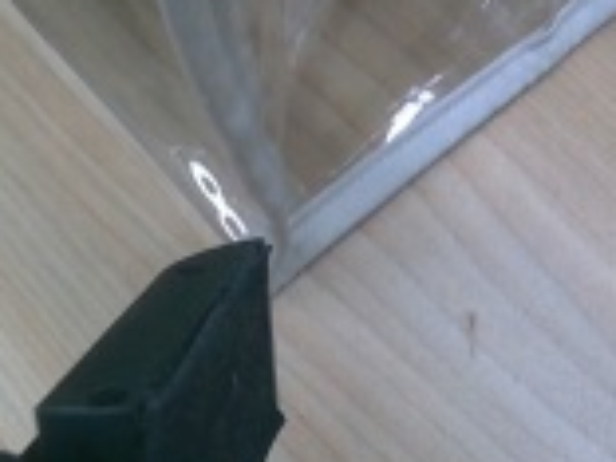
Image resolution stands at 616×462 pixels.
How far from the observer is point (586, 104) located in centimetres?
21.1

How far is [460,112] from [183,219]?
0.07m

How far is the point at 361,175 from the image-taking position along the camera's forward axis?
19.4cm

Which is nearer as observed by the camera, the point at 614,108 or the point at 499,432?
the point at 499,432

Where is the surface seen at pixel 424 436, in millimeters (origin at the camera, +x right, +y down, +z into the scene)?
(24, 42, 174)

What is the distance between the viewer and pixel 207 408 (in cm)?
8.0

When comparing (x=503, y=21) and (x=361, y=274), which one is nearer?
(x=361, y=274)

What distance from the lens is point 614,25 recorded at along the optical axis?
8.78 inches

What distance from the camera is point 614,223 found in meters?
0.20

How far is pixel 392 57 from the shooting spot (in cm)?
21.2

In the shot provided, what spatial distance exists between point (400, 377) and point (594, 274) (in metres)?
0.05

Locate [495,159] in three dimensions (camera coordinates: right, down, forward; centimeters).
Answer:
(4.5, -1.7, 20.2)

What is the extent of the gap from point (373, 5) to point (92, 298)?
0.326 ft

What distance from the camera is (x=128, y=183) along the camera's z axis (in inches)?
7.57

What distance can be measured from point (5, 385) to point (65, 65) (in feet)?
0.23

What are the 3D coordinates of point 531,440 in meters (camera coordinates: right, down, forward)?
(0.047, 0.044, 0.175)

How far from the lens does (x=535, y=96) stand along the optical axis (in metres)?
0.21

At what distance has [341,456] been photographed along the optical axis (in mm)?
172

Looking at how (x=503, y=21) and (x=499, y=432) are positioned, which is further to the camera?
(x=503, y=21)

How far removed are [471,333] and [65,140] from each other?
9.6 cm

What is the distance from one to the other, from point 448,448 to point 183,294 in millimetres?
102
